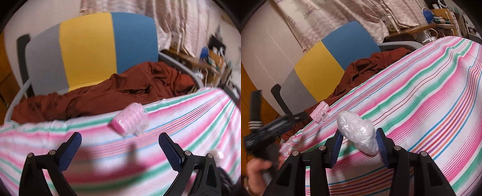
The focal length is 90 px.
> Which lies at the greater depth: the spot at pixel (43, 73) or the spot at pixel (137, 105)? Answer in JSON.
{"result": "spot at pixel (43, 73)"}
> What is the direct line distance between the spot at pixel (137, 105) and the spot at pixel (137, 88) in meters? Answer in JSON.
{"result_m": 0.145}
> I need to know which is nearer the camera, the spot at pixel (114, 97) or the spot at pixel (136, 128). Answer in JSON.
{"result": "spot at pixel (136, 128)"}
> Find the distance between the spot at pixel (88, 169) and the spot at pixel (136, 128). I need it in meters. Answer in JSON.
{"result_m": 0.116}
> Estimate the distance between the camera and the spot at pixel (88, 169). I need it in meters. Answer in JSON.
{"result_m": 0.125}
